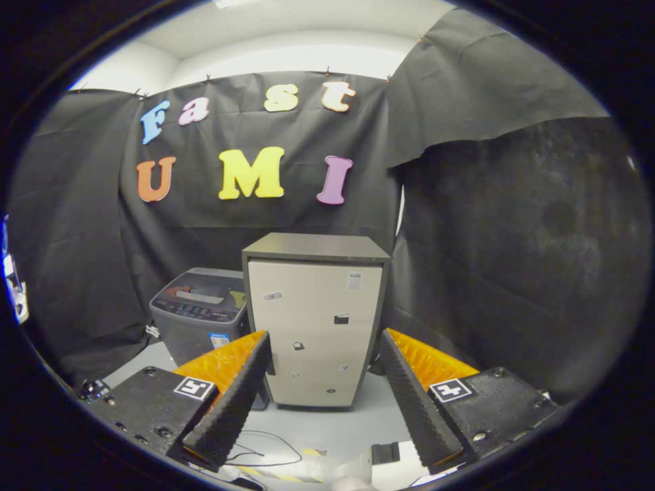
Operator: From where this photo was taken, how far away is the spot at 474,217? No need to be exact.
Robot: It's 552 millimeters away.
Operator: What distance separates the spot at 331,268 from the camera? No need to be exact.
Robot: Looks like 542 millimeters.
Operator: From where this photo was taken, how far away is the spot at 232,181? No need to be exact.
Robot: 1042 millimeters or so.
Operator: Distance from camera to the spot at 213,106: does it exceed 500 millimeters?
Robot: yes
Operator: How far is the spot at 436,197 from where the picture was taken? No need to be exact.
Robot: 764 millimeters from the camera.
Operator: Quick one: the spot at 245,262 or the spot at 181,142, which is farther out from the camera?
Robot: That's the spot at 181,142.
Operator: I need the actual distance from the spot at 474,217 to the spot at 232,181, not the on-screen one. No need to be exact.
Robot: About 1107 millimeters, straight-line.
